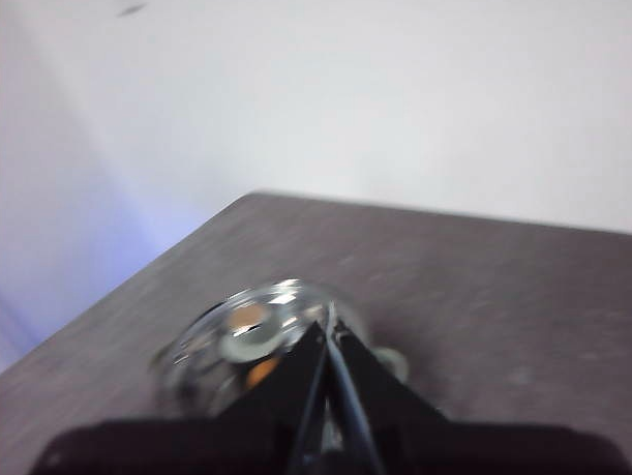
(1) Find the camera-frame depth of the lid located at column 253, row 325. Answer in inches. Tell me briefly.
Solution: The depth is 18.4 inches.
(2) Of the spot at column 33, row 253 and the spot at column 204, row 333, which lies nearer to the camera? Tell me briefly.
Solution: The spot at column 204, row 333 is in front.
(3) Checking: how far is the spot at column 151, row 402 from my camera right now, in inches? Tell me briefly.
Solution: 27.0 inches.
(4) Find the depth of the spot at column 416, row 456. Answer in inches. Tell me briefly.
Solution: About 2.1 inches from the camera.
